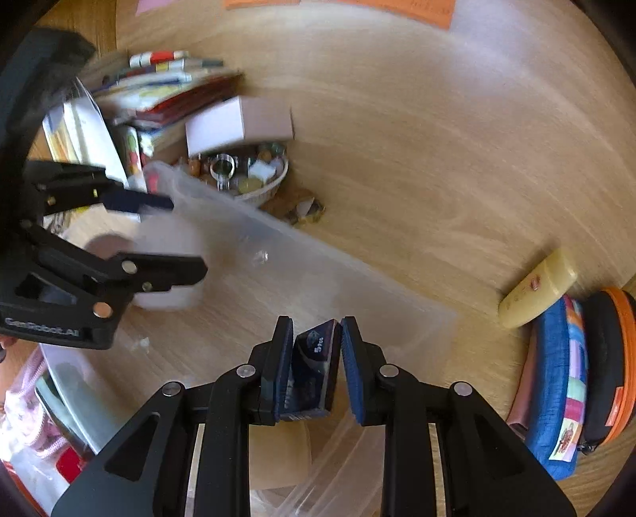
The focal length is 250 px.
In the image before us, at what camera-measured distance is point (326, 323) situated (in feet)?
0.375

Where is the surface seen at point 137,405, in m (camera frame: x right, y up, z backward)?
(-0.130, -0.104, -0.121)

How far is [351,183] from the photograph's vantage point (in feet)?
0.752

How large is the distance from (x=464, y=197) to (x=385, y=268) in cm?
10.1

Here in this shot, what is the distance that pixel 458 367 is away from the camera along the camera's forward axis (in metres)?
0.169

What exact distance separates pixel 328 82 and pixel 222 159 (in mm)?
113

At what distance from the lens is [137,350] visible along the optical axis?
0.482 feet

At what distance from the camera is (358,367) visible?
0.078 meters

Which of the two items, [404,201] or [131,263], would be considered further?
[404,201]

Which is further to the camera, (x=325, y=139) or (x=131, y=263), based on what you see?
(x=325, y=139)

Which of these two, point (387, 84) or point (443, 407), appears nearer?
point (443, 407)

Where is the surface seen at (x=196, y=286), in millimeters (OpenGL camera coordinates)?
(-99, -20, -188)

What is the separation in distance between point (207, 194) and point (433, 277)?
0.217 meters

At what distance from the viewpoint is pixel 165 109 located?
13.9 centimetres

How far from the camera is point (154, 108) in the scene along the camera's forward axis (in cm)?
12.9

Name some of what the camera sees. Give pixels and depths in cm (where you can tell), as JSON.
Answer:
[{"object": "clear plastic bin", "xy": [357, 286]}, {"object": "small dark blue box", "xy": [313, 370], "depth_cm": 9.7}, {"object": "yellow tube", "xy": [536, 288]}, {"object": "blue pouch", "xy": [561, 390]}, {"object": "cream cylinder", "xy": [278, 453], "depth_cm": 12.1}, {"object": "black-and-orange case", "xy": [608, 365]}]

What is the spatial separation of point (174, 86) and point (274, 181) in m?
0.128

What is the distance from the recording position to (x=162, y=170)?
0.570 feet
